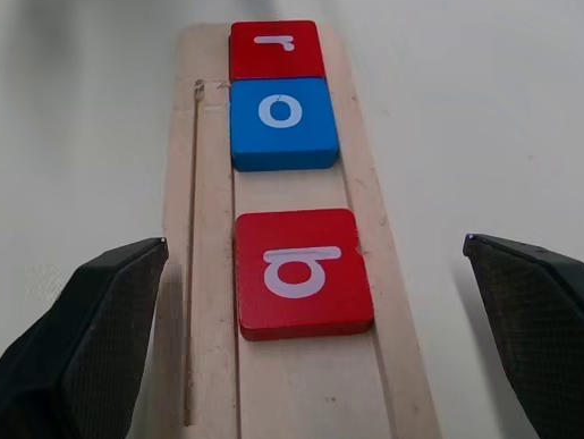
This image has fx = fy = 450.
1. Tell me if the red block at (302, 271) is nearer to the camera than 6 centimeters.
no
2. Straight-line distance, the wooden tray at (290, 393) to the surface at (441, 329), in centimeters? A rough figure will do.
4 centimeters
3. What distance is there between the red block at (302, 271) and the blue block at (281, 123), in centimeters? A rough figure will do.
5 centimeters
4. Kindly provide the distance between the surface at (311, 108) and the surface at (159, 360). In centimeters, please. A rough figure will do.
9 centimeters
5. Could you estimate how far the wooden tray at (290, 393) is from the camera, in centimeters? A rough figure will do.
10 centimeters
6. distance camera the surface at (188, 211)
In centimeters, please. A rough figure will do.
13 centimeters
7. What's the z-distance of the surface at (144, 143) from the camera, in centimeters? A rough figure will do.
14 centimeters
